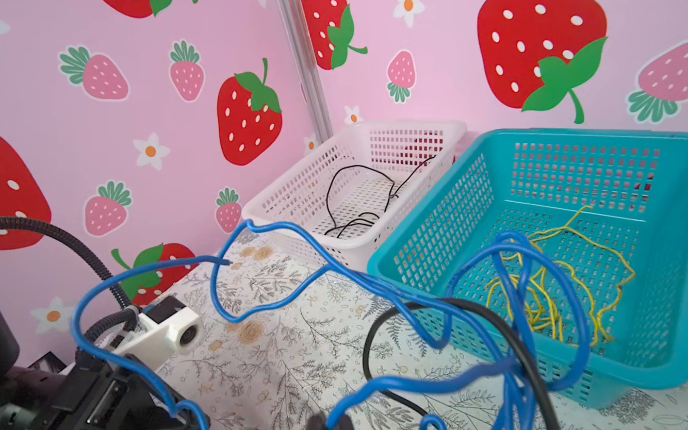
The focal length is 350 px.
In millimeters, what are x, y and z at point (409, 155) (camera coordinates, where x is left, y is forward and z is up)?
(-129, 708, 108)

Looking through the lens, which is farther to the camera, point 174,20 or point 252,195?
point 252,195

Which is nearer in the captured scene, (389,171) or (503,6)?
(503,6)

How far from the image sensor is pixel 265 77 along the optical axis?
79.2cm

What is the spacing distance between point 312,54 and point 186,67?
30.0 cm

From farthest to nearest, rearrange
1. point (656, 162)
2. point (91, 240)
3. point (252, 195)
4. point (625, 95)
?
point (252, 195) > point (91, 240) > point (625, 95) > point (656, 162)

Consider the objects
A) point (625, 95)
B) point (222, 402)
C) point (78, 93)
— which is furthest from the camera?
point (78, 93)

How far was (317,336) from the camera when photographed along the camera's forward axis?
45.7 centimetres

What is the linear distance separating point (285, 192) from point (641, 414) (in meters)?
0.534

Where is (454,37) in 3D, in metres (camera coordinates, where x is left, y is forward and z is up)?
(-0.187, 0.621, 0.282)

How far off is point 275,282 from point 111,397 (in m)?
0.352

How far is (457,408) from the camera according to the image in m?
0.339

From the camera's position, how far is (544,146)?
0.519 m

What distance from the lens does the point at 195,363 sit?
47.3 centimetres

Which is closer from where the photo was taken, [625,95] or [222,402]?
[222,402]

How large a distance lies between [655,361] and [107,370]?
0.395 m

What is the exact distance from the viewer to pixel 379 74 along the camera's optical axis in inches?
29.77

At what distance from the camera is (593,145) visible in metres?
0.481

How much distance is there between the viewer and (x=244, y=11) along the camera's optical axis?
73.2 cm

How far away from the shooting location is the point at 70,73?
1.767 feet

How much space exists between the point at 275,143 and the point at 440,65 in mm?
398

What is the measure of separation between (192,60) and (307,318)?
0.511 metres

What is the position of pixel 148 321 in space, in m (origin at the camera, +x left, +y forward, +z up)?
(0.174, 0.295, -0.089)
